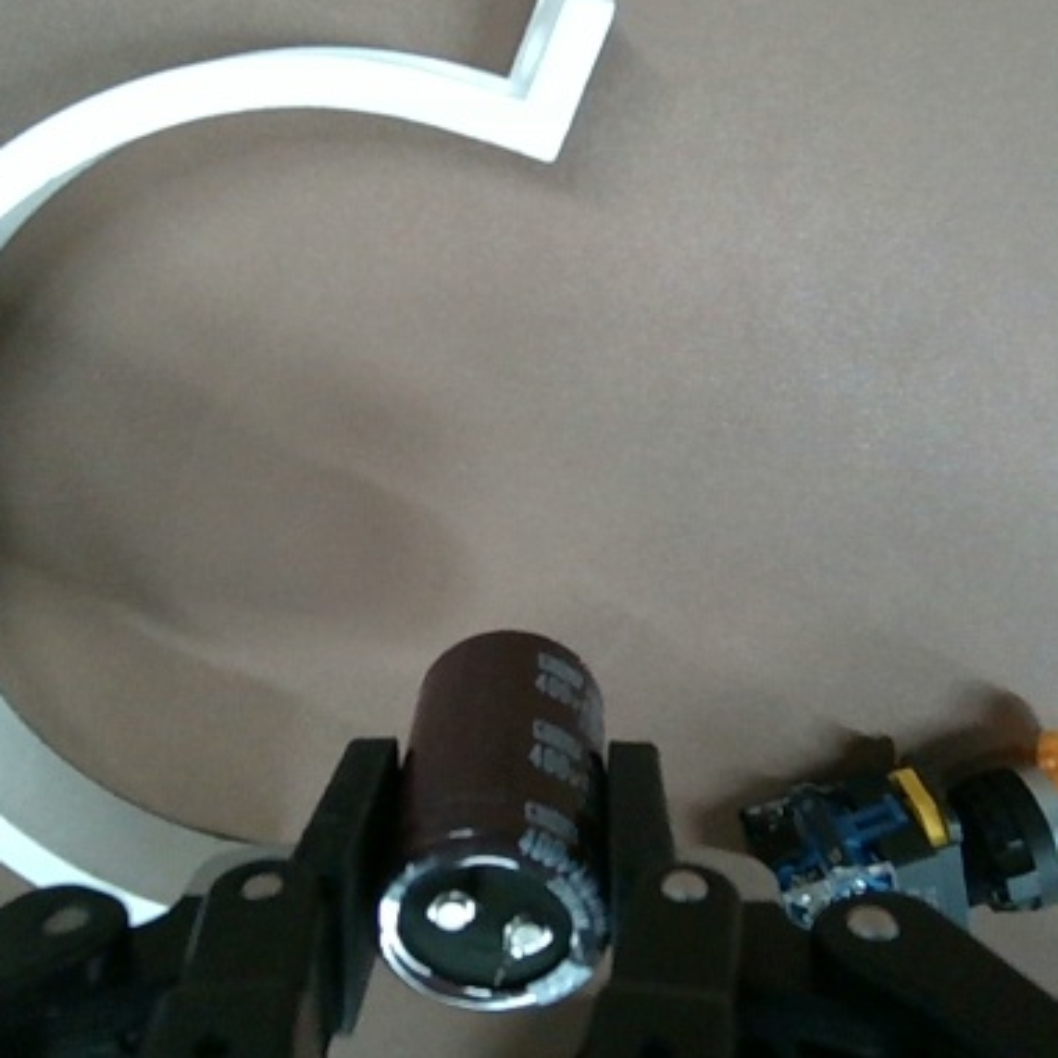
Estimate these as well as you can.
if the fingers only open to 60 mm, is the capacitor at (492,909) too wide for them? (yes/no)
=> No.
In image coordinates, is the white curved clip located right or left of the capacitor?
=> Left.
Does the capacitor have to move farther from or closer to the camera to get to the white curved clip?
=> Farther.
